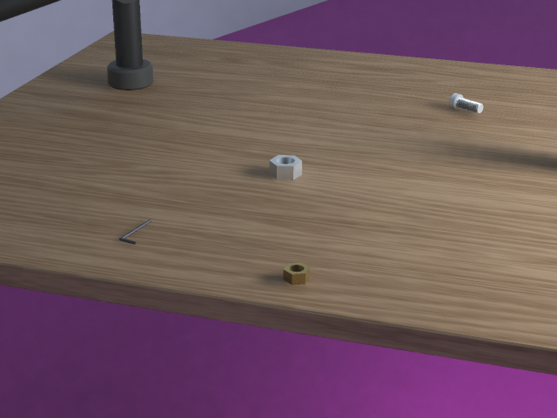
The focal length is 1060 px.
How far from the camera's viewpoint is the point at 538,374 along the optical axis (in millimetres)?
2388

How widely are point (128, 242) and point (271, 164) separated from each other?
0.265 metres

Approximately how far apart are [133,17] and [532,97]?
665mm

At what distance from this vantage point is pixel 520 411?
2.263 meters

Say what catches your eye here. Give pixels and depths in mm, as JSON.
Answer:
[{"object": "bolt", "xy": [464, 104], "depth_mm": 1662}, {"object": "nut", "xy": [285, 167], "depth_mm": 1421}]

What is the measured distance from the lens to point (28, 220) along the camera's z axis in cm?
131.3

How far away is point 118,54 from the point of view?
69.39 inches

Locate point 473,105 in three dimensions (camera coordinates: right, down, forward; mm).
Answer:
(304, -160, 1652)

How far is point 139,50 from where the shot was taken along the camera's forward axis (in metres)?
1.766

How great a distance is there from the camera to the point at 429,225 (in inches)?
51.28

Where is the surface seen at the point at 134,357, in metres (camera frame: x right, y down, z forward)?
(-0.333, 0.343, 2.452)

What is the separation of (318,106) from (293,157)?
0.882 feet

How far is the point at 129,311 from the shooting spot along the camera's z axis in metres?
2.642

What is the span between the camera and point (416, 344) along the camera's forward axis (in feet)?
3.578

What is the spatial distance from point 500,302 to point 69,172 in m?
0.631
